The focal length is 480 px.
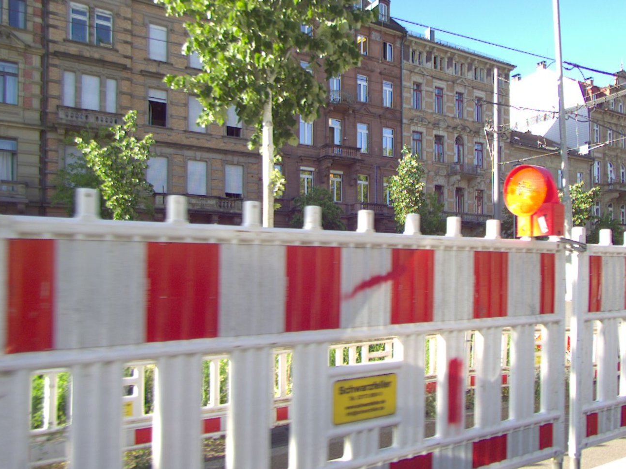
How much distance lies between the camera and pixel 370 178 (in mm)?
35664

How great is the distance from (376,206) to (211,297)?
903 inches

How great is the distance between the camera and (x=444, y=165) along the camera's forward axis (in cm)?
3929

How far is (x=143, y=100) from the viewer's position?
127cm

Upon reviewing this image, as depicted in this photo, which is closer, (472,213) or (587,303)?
(587,303)

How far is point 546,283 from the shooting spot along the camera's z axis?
1.99m

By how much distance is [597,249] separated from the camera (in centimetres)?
4938

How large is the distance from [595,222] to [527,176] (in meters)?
6.97

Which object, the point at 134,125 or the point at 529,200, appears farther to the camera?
the point at 529,200

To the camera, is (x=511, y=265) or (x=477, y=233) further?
(x=477, y=233)

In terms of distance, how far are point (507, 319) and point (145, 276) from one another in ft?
89.9

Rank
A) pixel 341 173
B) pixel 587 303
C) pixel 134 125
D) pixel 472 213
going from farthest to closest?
pixel 472 213 → pixel 341 173 → pixel 587 303 → pixel 134 125

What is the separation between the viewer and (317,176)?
110 ft

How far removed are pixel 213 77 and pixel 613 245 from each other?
47.9 meters

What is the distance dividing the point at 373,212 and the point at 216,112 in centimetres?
3292

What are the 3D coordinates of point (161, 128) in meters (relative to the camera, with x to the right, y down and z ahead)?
(-0.40, -0.27, 1.30)

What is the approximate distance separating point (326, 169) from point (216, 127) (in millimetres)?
32564

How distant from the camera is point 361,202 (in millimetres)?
35291

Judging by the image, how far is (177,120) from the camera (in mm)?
1310

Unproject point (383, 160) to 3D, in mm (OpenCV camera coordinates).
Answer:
(5365, -5329, 36313)

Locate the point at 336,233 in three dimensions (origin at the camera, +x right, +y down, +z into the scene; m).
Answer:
(1.40, -0.05, 28.56)

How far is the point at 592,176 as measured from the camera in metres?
49.3

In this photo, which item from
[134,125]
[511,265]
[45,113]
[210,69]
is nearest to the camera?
[45,113]
